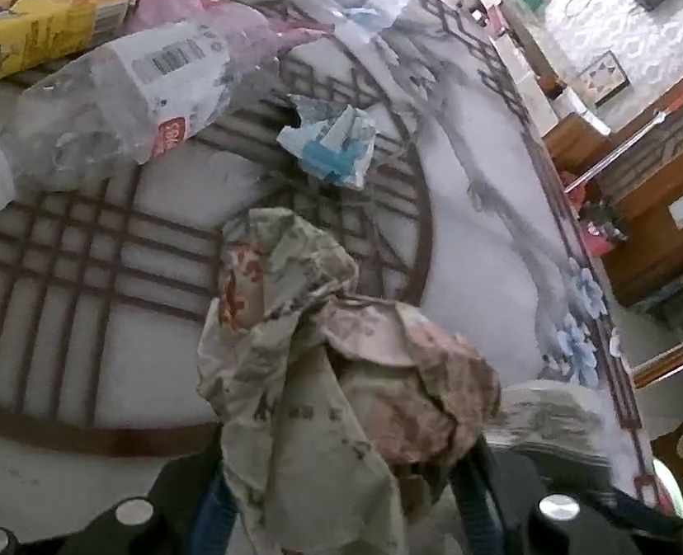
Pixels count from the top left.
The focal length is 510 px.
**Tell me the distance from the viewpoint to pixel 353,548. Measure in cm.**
9.0 cm

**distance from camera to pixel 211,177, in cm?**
26.7 cm

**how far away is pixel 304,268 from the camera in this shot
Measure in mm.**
102 mm

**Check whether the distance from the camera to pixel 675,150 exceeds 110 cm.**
Yes

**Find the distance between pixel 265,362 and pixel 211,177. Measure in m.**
0.197 m

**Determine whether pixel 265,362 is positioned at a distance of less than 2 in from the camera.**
No

